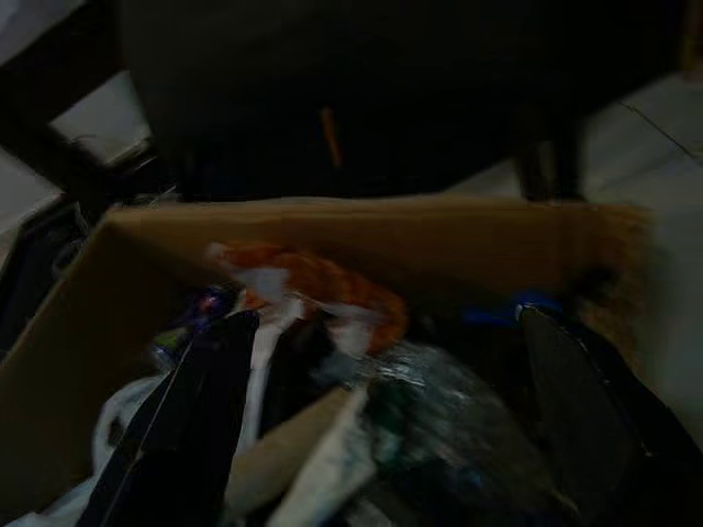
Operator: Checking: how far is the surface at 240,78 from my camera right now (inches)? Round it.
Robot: 17 inches.
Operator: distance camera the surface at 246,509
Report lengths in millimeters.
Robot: Depth: 261 millimeters.
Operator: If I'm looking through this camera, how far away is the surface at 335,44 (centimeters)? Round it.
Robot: The depth is 39 centimeters.
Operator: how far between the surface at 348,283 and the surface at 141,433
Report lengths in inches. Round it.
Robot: roughly 10 inches
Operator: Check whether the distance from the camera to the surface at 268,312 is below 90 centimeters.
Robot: yes
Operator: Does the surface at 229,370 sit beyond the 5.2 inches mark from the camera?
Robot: no
